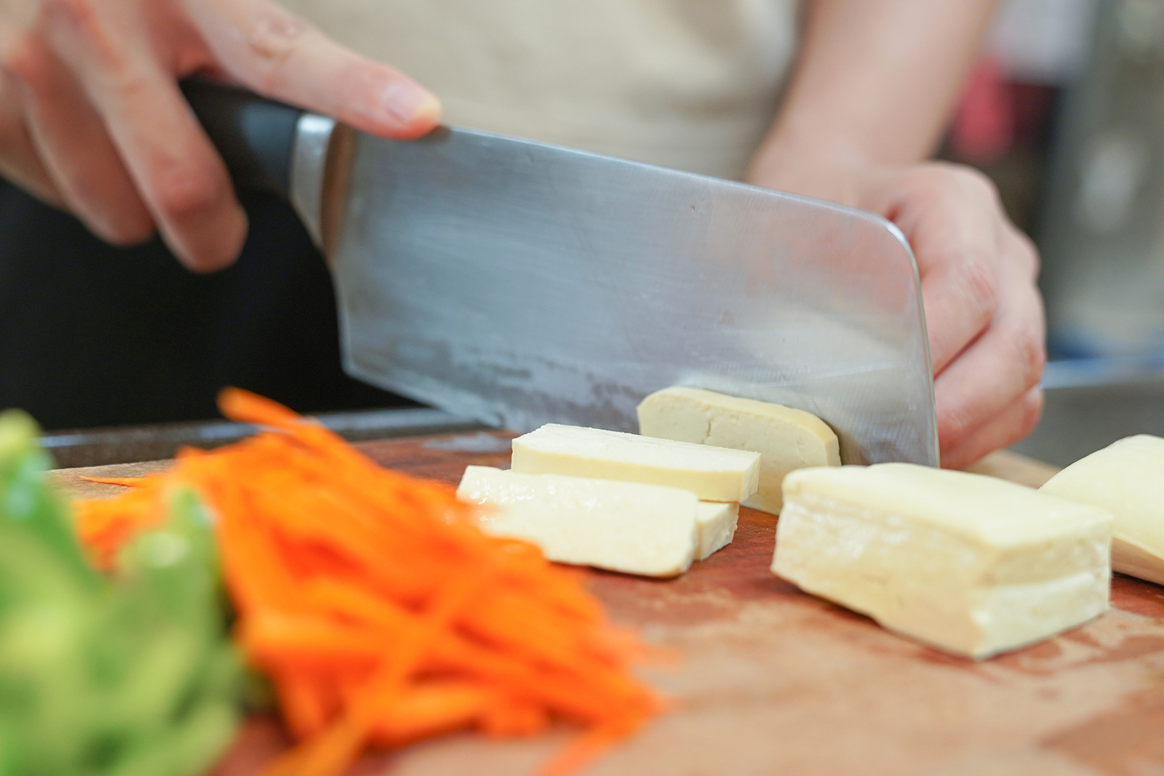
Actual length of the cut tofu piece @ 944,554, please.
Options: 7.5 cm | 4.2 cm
7.5 cm
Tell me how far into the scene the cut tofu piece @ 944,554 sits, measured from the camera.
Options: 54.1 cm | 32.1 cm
32.1 cm
